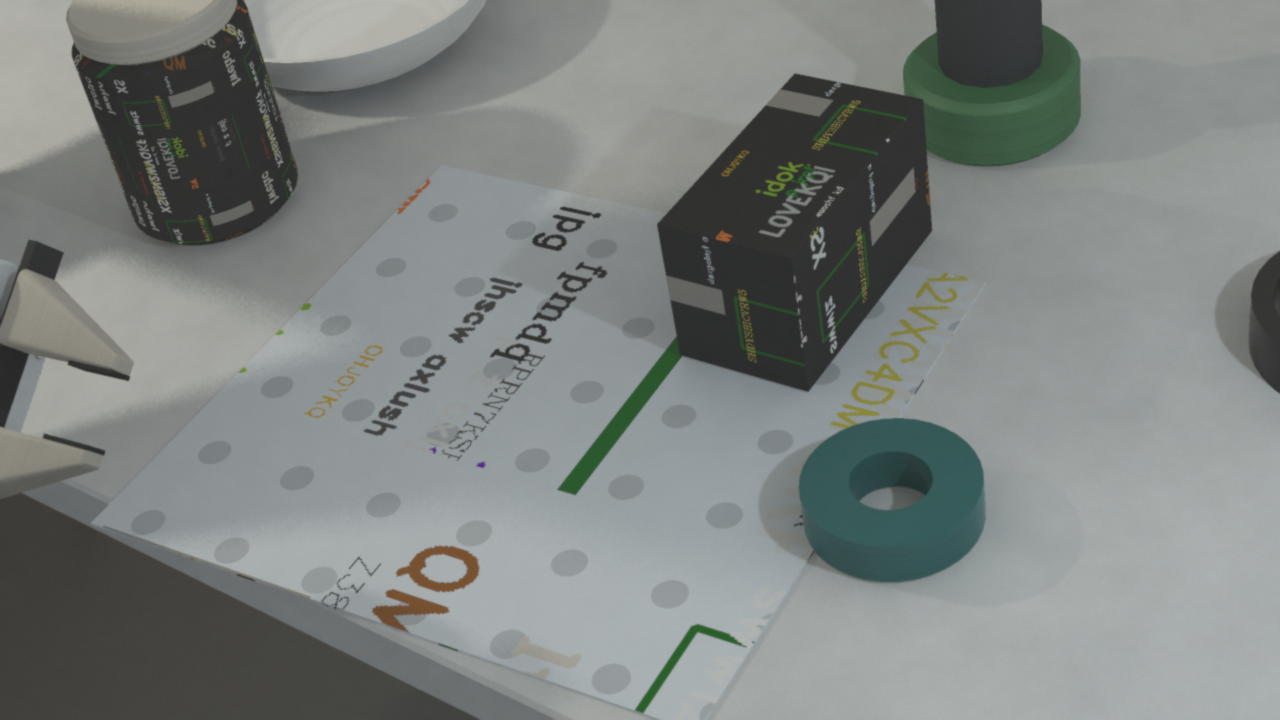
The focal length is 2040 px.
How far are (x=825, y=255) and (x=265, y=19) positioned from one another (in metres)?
0.446

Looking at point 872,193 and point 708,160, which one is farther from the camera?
point 708,160

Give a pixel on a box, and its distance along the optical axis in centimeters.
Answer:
(798, 229), 81.7 centimeters

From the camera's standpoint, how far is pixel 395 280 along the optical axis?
3.128 ft

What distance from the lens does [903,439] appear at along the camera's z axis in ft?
2.602

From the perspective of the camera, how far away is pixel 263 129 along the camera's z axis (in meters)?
0.982

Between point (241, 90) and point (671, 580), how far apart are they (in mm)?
342

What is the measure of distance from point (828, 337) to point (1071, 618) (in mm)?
172

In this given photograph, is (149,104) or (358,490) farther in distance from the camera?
(149,104)

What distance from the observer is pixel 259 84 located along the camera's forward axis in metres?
0.974

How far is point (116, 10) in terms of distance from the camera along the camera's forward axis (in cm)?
94.5

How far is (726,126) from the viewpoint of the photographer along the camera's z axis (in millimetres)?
1013

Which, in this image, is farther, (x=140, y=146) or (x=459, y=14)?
(x=459, y=14)

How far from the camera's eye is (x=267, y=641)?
196.5cm

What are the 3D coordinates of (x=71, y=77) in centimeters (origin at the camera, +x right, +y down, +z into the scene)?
(-31.9, -15.9, 114.7)

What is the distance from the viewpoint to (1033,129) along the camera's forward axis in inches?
36.98

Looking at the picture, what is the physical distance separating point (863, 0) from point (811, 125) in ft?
0.774

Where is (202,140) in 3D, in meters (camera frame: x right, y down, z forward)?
(-0.205, -0.103, 0.959)
